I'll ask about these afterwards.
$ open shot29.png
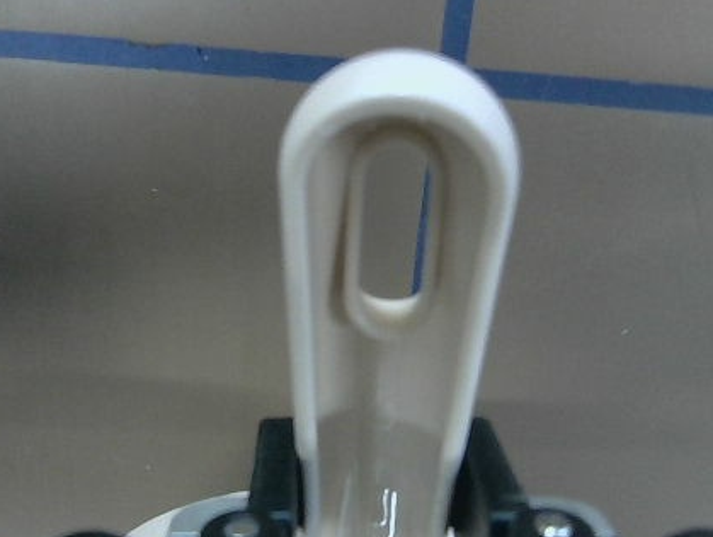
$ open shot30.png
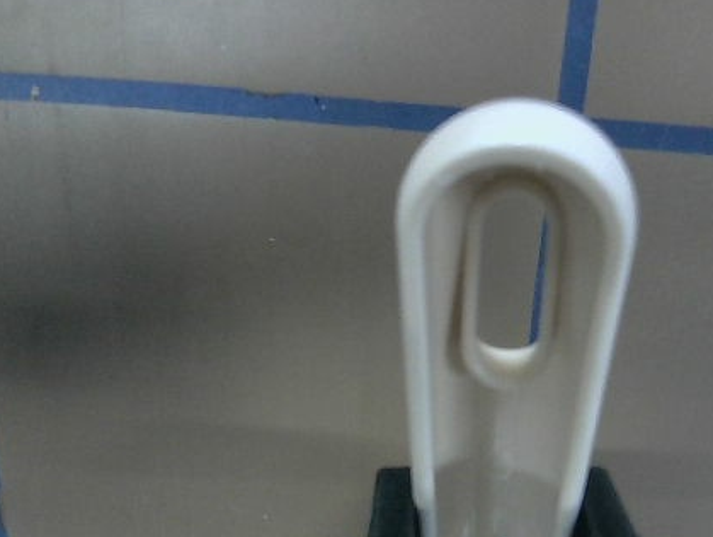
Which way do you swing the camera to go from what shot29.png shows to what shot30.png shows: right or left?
left
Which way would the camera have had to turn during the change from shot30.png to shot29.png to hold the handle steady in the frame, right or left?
left
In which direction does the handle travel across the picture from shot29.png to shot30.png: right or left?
right
